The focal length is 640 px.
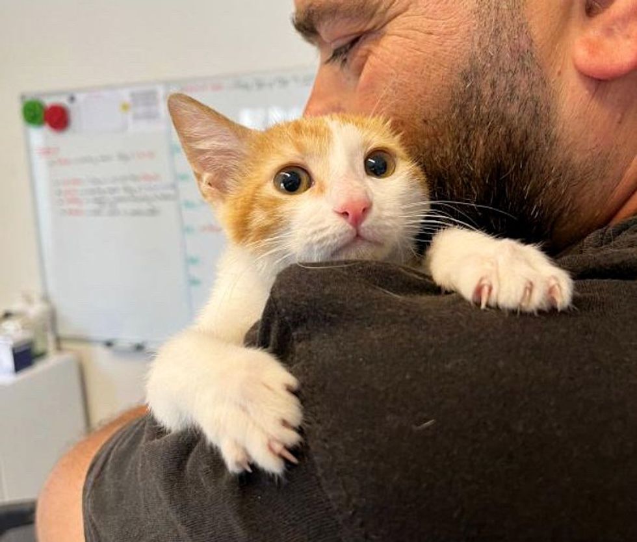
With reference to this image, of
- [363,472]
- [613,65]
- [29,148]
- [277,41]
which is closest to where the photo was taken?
[363,472]

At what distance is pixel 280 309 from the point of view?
0.62 meters

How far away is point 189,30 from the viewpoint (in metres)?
2.27

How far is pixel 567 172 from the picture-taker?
0.98m

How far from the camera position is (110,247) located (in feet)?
8.39

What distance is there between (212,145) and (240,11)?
4.47 feet

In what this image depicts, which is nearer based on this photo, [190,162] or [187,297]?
[190,162]

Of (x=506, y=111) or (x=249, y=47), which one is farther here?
(x=249, y=47)

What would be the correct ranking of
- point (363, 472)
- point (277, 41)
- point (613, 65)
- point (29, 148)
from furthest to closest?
1. point (29, 148)
2. point (277, 41)
3. point (613, 65)
4. point (363, 472)

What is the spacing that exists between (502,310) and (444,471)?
170 millimetres

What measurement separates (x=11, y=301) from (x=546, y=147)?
8.20 ft

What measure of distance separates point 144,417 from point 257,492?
0.45 metres

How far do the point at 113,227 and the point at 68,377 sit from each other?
647 mm

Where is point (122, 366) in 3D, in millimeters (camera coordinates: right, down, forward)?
(-809, 396, 2631)

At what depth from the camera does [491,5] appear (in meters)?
0.99

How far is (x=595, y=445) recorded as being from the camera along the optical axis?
0.52 meters

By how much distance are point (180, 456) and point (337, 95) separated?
83 cm

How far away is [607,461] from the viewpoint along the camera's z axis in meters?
0.52

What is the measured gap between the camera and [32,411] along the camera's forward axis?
2.44m

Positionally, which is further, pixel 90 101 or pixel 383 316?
pixel 90 101

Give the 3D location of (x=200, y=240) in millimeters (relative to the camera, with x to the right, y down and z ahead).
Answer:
(-440, -115, 2377)

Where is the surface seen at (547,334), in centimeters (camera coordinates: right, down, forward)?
(21, 6, 58)

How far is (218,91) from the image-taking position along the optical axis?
225 centimetres
